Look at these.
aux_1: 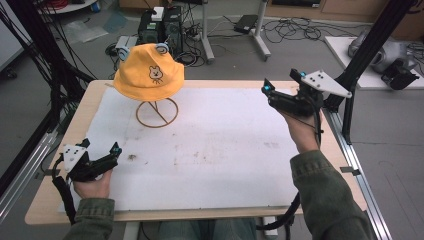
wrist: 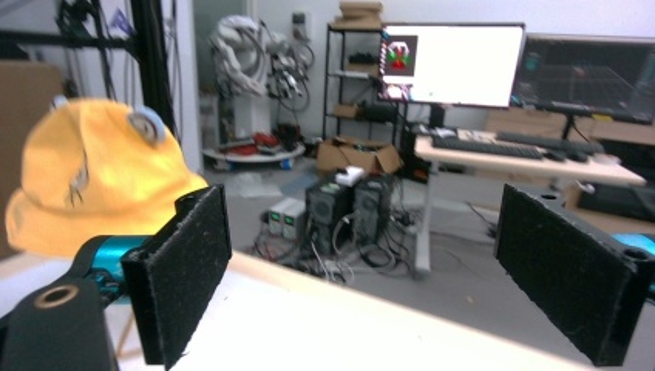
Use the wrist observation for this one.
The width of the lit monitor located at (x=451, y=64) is 1.2ft.
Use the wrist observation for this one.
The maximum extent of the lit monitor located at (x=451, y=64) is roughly 2.0ft.
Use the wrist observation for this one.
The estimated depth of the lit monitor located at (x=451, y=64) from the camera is 5.0ft.
